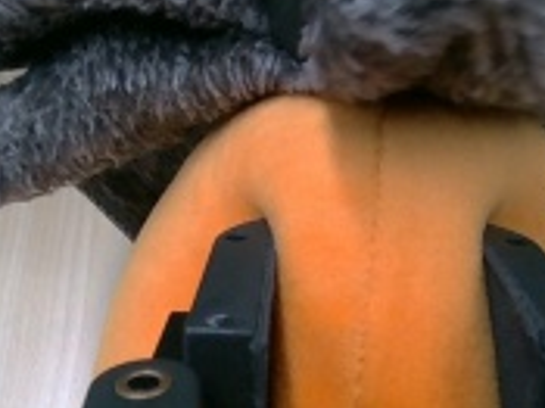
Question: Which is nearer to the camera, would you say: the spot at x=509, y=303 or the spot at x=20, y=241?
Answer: spot at x=509, y=303

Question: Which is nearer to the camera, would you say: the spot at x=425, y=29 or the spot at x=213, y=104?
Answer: spot at x=425, y=29

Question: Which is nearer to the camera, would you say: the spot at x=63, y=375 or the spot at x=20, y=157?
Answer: spot at x=20, y=157

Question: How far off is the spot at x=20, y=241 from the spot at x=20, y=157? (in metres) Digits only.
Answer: 0.142

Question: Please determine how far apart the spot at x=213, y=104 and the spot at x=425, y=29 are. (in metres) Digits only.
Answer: 0.042

